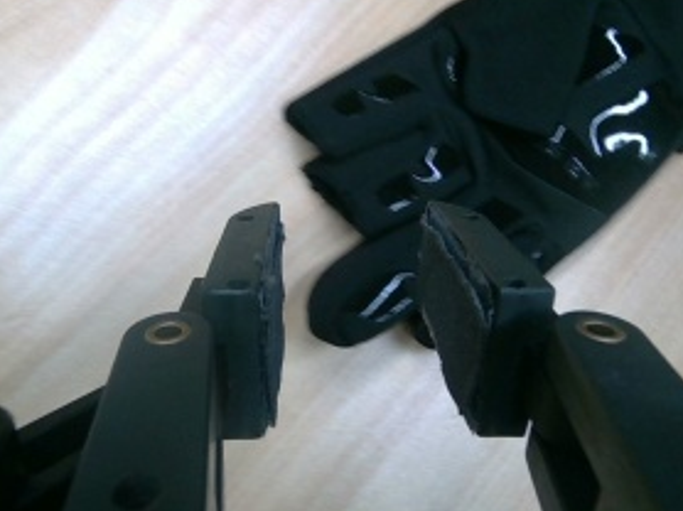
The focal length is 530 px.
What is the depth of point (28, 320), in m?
0.147
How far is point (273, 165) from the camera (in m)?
0.174
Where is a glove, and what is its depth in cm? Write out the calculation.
Location: (522, 111)
Endpoints: (438, 14), (579, 242)
Size in pixels = √((579 - 438)² + (242 - 14)²) = 268 px
Real size ≈ 9.3 cm
Depth = focal length · real size / size in pixels = 530 · 9.3 / 268 = 18.4 cm
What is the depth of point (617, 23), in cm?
19.4
